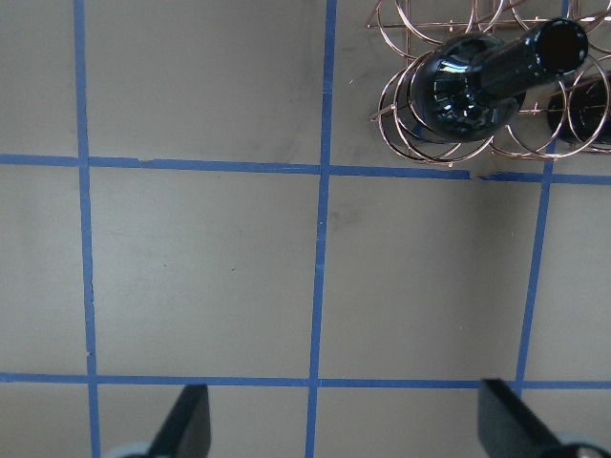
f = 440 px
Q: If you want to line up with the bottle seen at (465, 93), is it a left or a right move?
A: Right
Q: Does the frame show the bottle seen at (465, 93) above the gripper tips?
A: Yes
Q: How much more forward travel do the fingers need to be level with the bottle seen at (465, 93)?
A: About 0.127 metres
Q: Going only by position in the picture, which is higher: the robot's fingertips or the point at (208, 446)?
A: The robot's fingertips
